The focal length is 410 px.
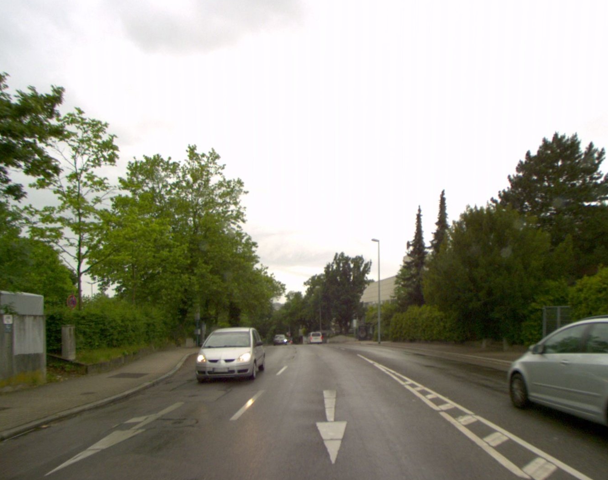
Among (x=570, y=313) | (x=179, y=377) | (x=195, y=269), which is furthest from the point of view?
(x=195, y=269)

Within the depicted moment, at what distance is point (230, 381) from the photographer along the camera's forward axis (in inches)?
452

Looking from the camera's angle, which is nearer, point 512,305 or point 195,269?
point 512,305

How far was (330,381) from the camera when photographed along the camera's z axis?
11147 mm

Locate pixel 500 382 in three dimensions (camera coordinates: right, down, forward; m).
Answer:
(5.50, 3.92, 10.71)

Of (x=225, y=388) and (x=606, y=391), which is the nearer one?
(x=606, y=391)

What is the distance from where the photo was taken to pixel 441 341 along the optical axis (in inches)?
1183

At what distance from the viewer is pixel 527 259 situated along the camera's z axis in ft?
61.8

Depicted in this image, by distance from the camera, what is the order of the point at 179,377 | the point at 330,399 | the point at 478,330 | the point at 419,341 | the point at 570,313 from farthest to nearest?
the point at 419,341 → the point at 478,330 → the point at 570,313 → the point at 179,377 → the point at 330,399

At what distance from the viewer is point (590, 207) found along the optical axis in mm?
24029

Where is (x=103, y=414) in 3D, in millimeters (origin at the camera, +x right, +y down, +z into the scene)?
(-4140, 3599, 8295)

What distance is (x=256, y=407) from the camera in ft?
26.1

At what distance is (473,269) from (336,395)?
44.9 ft

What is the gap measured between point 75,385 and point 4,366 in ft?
6.86

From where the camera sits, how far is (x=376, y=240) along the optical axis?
4083cm

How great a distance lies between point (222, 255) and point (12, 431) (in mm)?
26500

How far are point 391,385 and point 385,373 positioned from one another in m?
2.50

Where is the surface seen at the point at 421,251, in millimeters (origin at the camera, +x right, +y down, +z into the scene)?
(11846, 1272, 41206)

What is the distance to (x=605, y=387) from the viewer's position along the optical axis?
451 centimetres

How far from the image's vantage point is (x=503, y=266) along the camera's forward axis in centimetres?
1860

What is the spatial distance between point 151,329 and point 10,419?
17.2 meters

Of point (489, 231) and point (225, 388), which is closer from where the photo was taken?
point (225, 388)

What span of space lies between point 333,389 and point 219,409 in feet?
10.1
